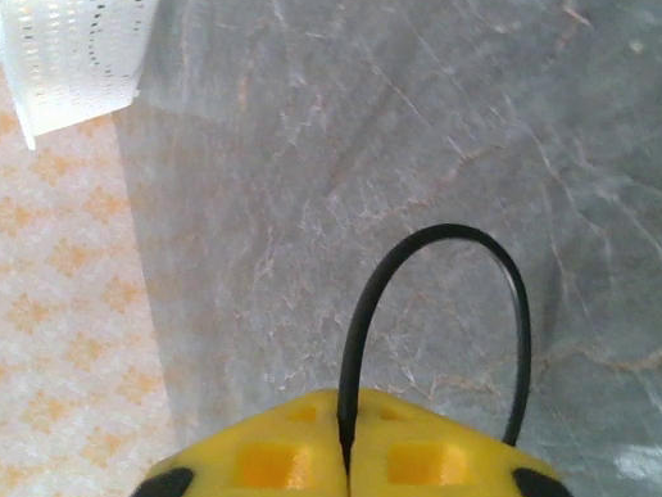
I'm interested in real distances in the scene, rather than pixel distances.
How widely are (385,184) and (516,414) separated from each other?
3.04 inches

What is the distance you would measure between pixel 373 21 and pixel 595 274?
0.099 metres

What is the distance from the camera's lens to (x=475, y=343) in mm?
137

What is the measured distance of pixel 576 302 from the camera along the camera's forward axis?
10.6 centimetres

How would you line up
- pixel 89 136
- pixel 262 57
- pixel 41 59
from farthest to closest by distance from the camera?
pixel 89 136
pixel 41 59
pixel 262 57

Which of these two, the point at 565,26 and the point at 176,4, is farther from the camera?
the point at 176,4

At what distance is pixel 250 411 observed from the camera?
35.3 cm

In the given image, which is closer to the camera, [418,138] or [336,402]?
[336,402]

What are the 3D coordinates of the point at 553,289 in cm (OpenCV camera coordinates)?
(5.0, 0.9, 11.0)

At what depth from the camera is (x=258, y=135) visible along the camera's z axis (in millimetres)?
250

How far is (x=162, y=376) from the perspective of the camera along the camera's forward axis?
80.8 centimetres

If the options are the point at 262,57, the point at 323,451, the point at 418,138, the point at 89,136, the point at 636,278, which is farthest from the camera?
the point at 89,136

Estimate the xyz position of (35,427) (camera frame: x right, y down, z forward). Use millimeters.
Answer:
(-414, 249, 728)

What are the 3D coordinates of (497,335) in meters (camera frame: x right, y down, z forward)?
(0.043, 0.022, 0.129)

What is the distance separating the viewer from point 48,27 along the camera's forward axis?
316 millimetres

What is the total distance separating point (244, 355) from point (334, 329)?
0.146 meters

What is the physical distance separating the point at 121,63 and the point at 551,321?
42.4 centimetres

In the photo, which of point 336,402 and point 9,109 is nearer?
point 336,402

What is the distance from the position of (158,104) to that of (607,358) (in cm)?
43.0

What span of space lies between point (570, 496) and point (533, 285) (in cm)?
6.4

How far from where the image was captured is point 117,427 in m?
0.773

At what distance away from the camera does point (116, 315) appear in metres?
0.789

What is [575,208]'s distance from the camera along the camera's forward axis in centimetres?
10.2
